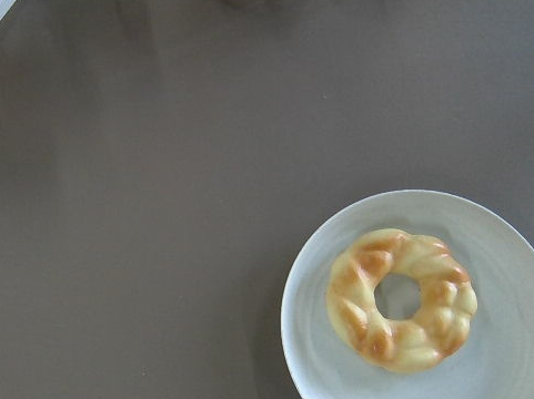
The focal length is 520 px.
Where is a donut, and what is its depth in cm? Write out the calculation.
Location: (404, 346)
Opposite edges: (355, 242), (444, 358)
Size in pixels = sqrt((444 - 355)^2 + (358 - 242)^2) = 146 px
True size ≈ 10.0 cm
Distance from the camera = focal length * true size / size in pixels = 520 * 10.0 / 146 = 35.6 cm
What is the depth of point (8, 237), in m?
0.410
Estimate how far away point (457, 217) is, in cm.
38.5
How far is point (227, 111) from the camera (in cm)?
42.2
